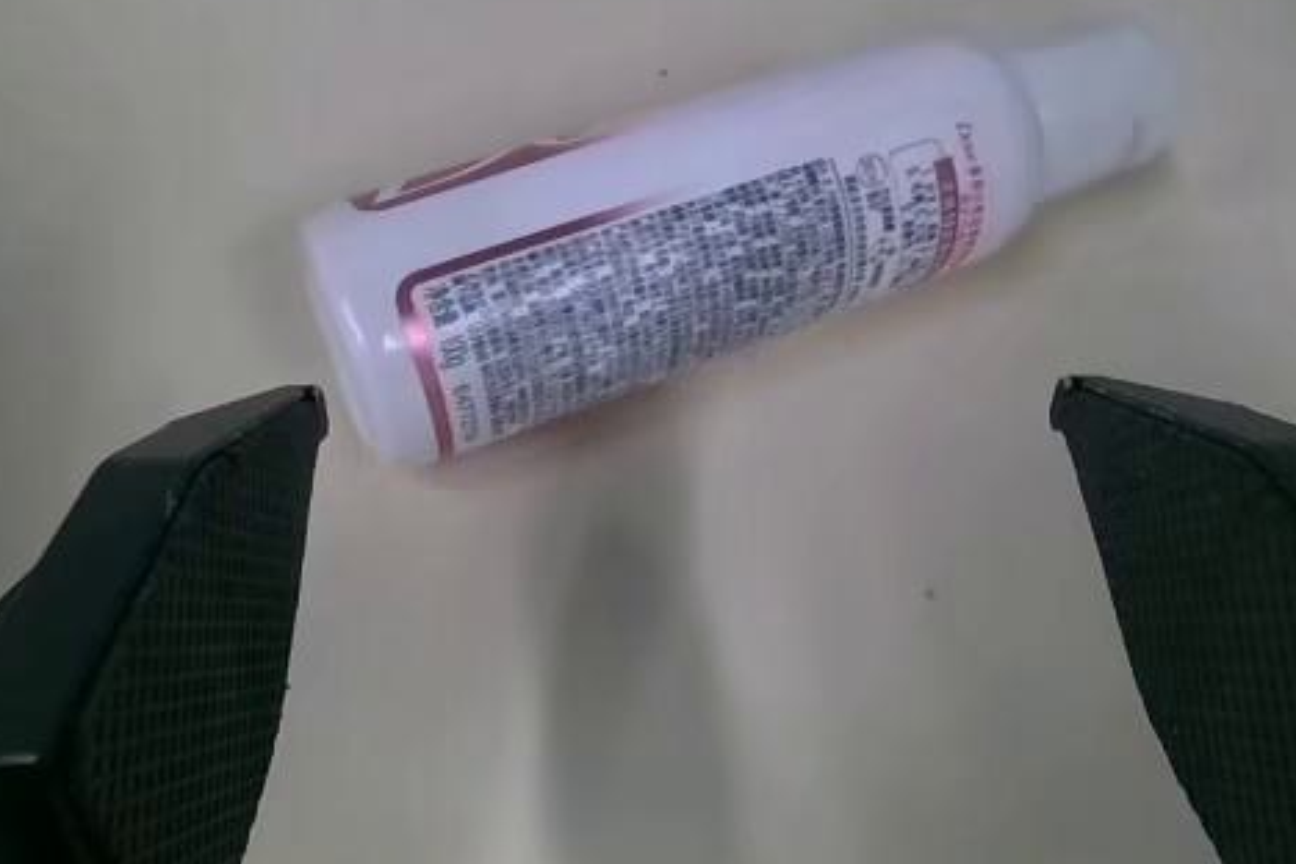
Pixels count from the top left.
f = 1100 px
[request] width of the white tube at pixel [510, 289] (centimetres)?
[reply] 4.0
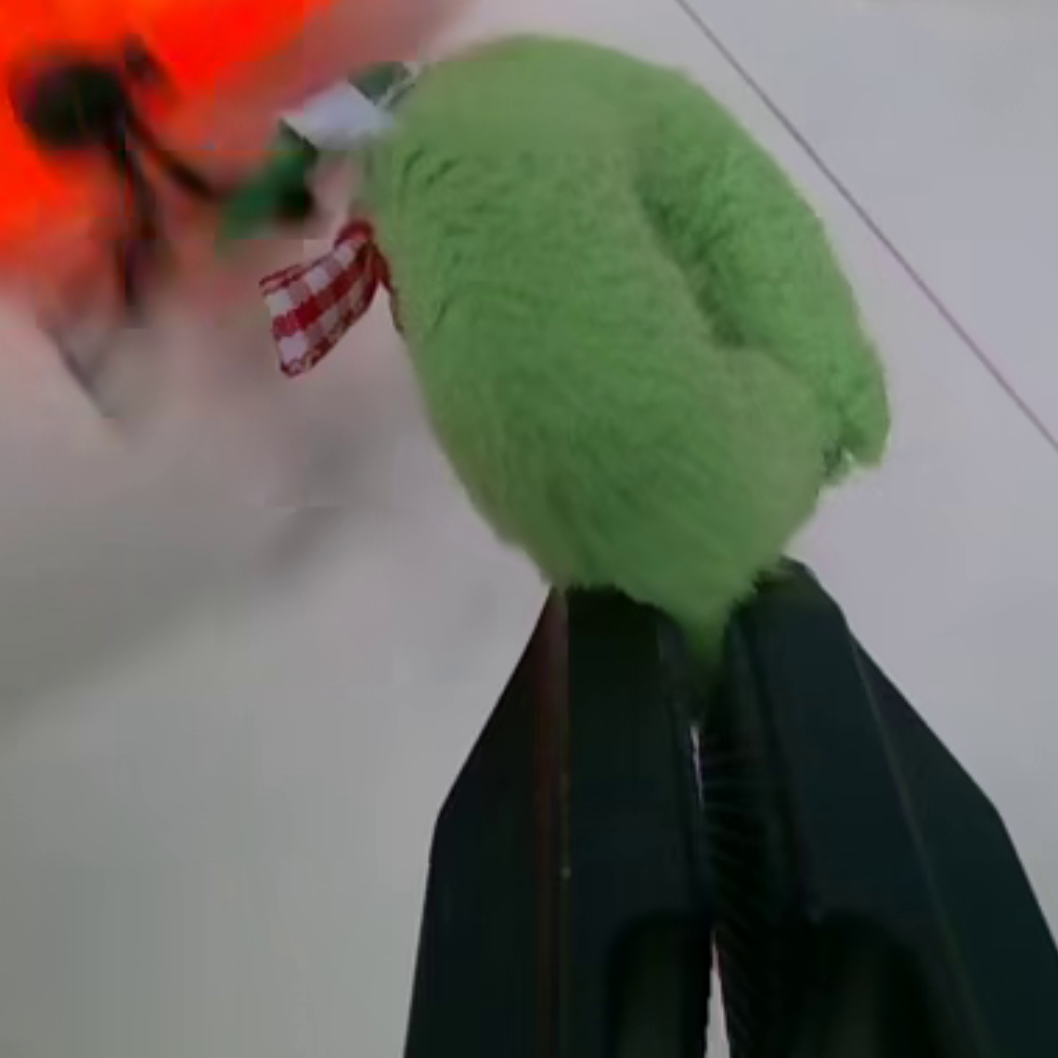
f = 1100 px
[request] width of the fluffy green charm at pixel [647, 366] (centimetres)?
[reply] 5.0
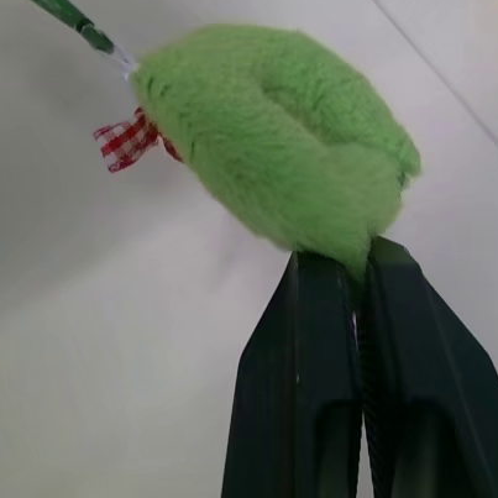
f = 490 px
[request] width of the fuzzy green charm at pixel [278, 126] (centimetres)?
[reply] 5.5
